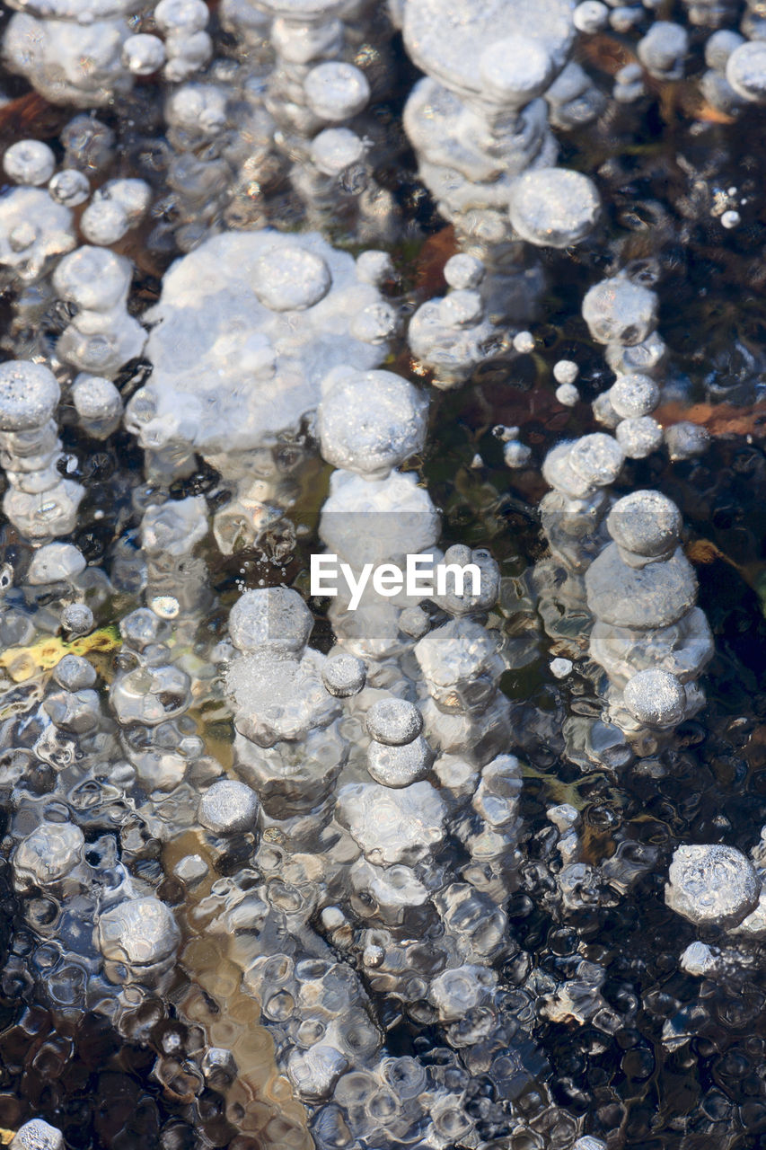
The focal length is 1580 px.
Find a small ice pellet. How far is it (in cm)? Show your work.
Pixel: (336, 91)
Endpoints: (303, 87), (369, 93)
Span in pixels = √((369 − 303)² + (93 − 87)²) = 66 px
True span ≈ 2.3 cm
Distance = focal length × true span ÷ span in pixels = 1580 × 2.3 ÷ 66 = 55.1 cm
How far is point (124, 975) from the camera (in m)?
0.54
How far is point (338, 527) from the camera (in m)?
0.55
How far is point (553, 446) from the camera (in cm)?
54.7
